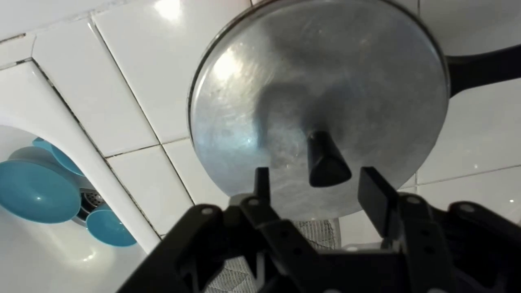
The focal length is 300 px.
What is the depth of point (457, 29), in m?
0.213
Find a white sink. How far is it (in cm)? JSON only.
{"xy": [51, 110], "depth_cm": 24.6}
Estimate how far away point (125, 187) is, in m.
0.296
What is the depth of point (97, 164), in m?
0.278
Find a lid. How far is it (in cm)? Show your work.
Position in the image: (252, 122)
Opposite edges: (189, 110), (447, 110)
Apparent span = 447 - 189 = 258 px
Actual span ≈ 14.9 cm
Depth = focal length × actual span / apparent span = 300 × 14.9 / 258 = 17.3 cm
